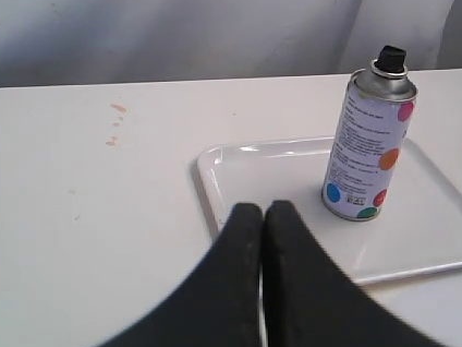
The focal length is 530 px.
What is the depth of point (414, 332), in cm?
6.8
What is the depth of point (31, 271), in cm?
43.8
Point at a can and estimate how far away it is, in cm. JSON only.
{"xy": [369, 148], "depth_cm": 48.6}
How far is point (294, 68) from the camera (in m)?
0.976
